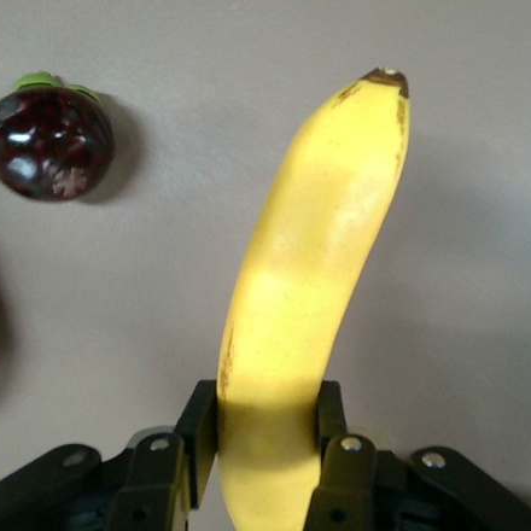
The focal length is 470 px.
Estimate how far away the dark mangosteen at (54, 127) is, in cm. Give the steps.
Real size ~ 6.0 cm
Edges: (20, 195), (74, 88)
Size in pixels = sqrt((74 - 20)**2 + (195 - 88)**2) = 120 px
Distance from the camera = focal length * real size / size in pixels = 470 * 6.0 / 120 = 23.5 cm
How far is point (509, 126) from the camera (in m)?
0.256
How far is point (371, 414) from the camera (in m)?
0.281
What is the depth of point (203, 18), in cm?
25.7
